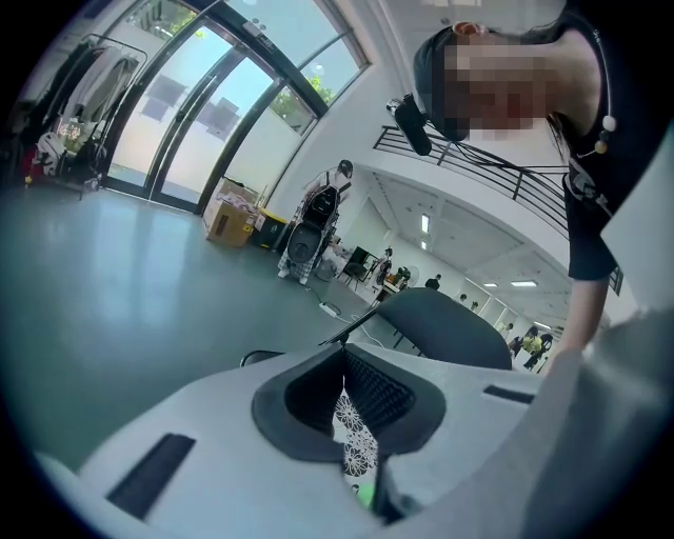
[INFO] the spot at pixel 244,194 z-depth: 6.1 ft.
[INFO] depth order the spot at pixel 353,145 vs the spot at pixel 217,341 - farther: The spot at pixel 353,145.
[INFO] distant one of the spot at pixel 283,141, the spot at pixel 244,140: The spot at pixel 283,141.
[INFO] depth at the spot at pixel 257,172: 7.2 ft.
[INFO] range to the spot at pixel 354,214: 13.8 ft.
[INFO] dist the spot at pixel 244,140 to the spot at pixel 354,214: 10.1 ft.
